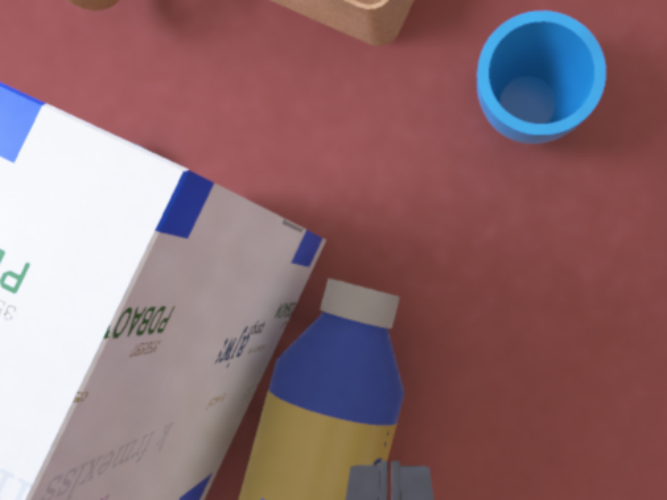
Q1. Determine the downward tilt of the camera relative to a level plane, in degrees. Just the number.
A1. 81

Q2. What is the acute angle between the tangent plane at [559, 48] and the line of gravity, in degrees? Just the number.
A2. 7

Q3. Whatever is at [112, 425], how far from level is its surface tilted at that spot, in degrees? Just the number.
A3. 90

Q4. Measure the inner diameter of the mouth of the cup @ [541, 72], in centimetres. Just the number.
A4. 4

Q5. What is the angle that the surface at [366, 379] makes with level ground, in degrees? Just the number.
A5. 41

